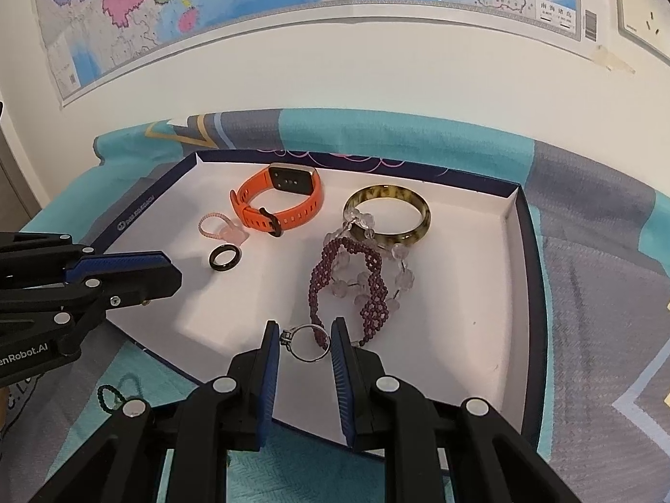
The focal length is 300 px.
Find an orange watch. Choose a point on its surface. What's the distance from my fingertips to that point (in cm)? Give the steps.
Where the fingertips would meet: pixel (305, 337), depth ≈ 12.9 cm
Orange watch: pixel (294, 178), depth ≈ 22.9 cm
Forward = object depth - fingertip depth = 22.9 - 12.9 = 10.0 cm
Right of the fingertips ≈ -0.8 cm
Down from the fingertips ≈ -9.7 cm
Straight-line distance = sqrt(forward^2 + right^2 + down^2) = sqrt(10.0^2 + (-0.8)^2 + (-9.7)^2) = 14.0 cm
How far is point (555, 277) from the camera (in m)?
0.143
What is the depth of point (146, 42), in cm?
28.9
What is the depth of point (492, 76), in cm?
18.2
